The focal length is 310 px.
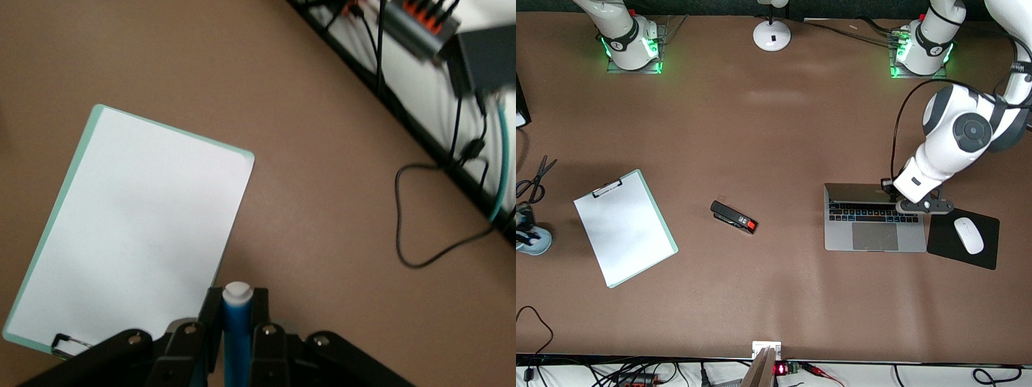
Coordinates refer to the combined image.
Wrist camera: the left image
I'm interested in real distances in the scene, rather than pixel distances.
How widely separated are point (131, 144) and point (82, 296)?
19.7cm

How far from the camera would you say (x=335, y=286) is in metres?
0.384

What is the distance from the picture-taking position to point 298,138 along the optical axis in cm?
40.4

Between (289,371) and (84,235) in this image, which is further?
(84,235)

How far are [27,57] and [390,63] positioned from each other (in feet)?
1.598

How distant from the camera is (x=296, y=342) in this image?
0.386 ft

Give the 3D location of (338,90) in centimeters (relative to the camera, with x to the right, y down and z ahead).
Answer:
(10.5, -13.8, 41.2)

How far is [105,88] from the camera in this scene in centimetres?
40.7

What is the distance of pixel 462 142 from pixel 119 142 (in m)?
0.451

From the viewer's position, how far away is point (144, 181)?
15.50 inches

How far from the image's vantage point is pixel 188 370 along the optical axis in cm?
8.9

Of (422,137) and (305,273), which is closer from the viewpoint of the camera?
(305,273)

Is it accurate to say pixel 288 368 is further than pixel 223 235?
No

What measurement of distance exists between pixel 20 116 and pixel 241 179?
299 mm

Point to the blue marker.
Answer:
[236, 339]

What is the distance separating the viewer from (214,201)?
39.3cm

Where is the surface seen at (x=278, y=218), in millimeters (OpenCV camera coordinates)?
(22, 29, 393)

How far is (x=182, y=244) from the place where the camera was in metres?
0.385
